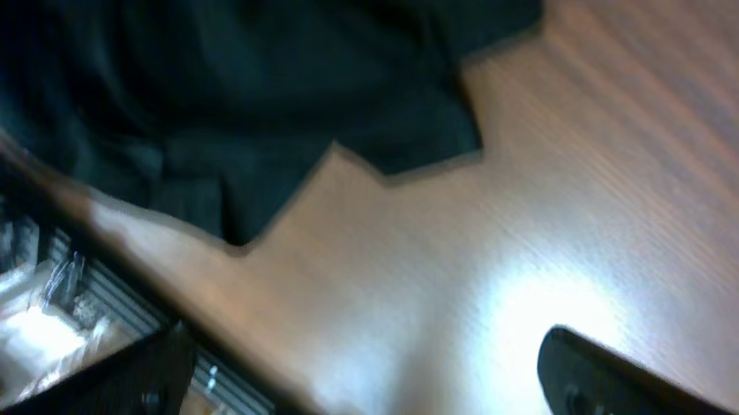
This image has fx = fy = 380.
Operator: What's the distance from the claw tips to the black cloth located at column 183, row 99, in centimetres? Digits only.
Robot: 19.7
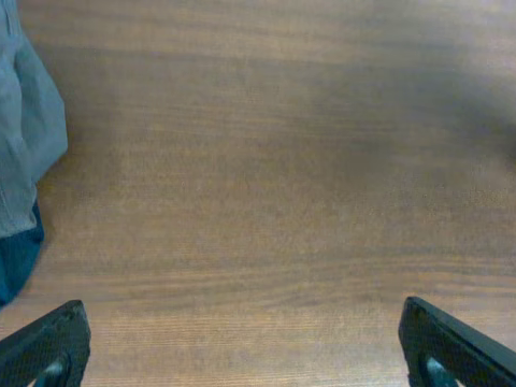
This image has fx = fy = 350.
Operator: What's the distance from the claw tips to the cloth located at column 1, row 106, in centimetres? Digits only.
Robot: 26.0
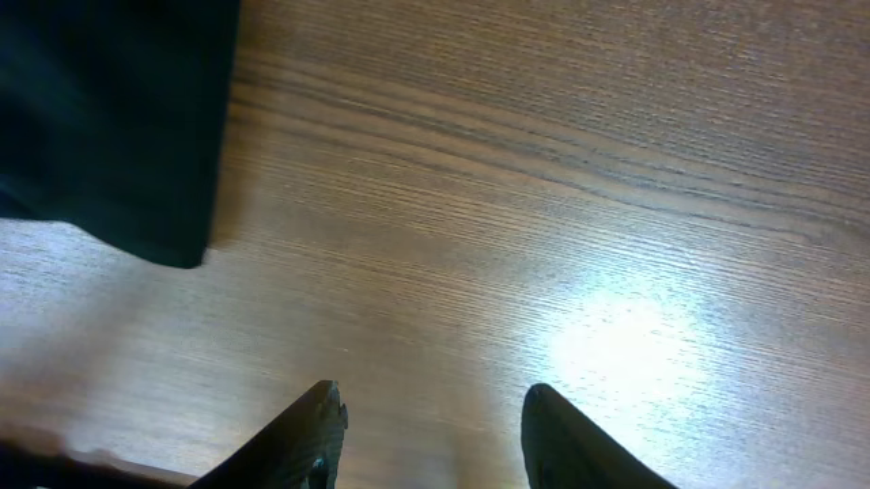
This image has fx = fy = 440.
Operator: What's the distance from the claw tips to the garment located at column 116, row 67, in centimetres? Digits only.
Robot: 23.5
